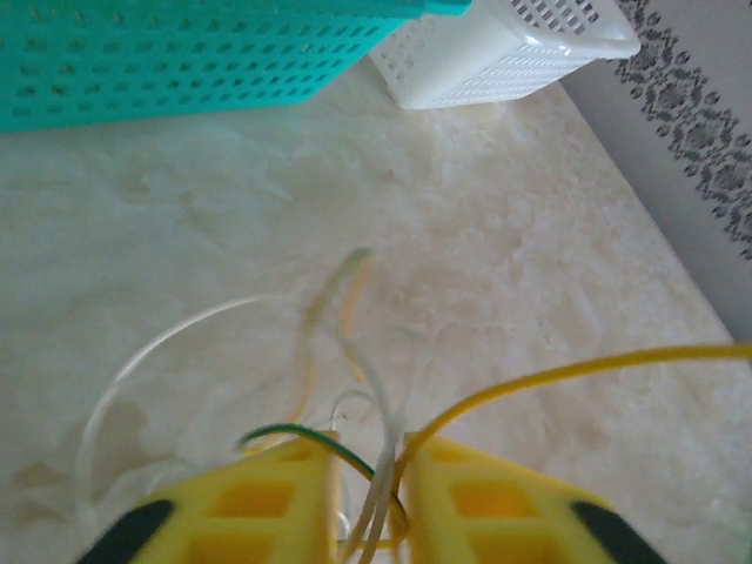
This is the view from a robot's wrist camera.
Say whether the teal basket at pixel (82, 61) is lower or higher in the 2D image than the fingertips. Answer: higher
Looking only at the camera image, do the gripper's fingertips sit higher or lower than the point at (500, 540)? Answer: higher
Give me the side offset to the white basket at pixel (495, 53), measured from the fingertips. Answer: 2.8 inches right
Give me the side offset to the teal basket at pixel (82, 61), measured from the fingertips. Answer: 3.7 inches left
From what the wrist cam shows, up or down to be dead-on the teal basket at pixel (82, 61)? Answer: up
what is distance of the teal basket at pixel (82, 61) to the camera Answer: 5.8 inches
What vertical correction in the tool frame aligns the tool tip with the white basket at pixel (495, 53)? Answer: 3.0 inches up
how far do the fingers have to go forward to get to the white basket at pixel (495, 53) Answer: 8.9 inches
